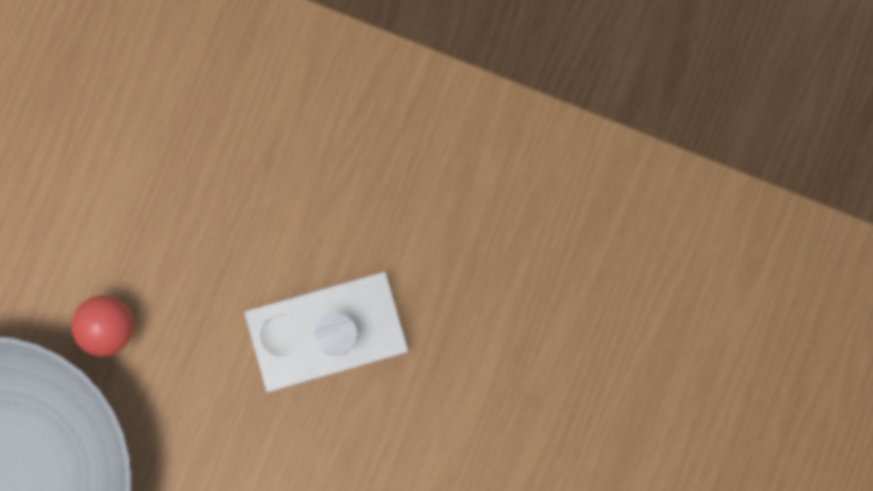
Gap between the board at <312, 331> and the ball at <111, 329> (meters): 0.078
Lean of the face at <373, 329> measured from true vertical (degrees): 90
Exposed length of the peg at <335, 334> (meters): 0.015
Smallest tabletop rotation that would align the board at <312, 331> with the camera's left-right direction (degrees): 16
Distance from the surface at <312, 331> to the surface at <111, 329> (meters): 0.140
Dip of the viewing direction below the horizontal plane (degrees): 82
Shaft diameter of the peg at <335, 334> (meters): 0.030
